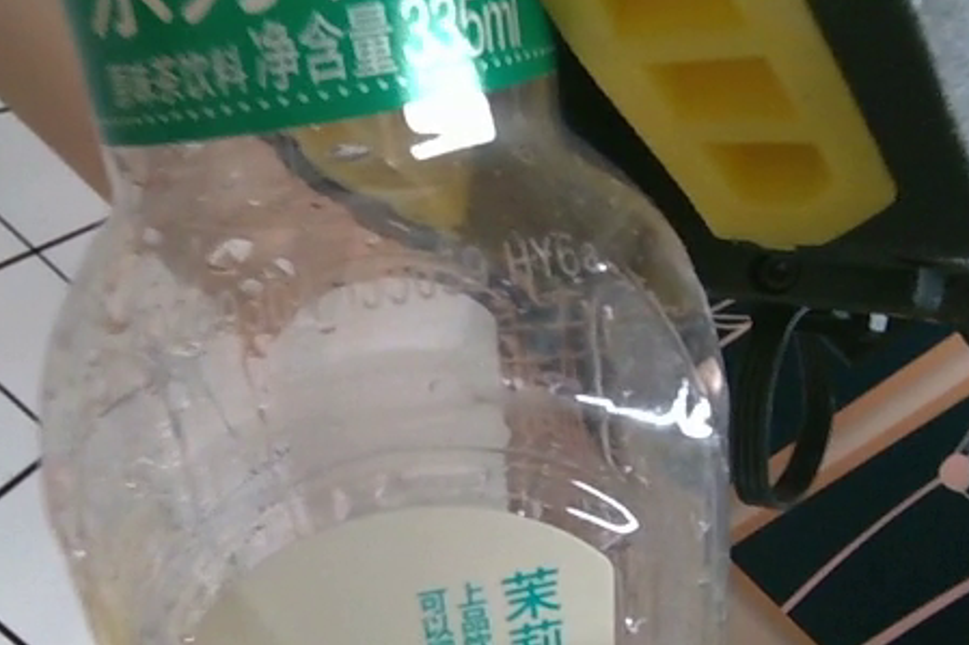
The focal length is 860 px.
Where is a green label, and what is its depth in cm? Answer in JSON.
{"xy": [238, 9], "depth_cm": 5.4}
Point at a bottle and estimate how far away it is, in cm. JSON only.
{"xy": [387, 419], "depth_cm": 6.0}
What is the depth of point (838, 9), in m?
0.054
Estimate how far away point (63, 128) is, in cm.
62.6
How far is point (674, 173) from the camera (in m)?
0.079
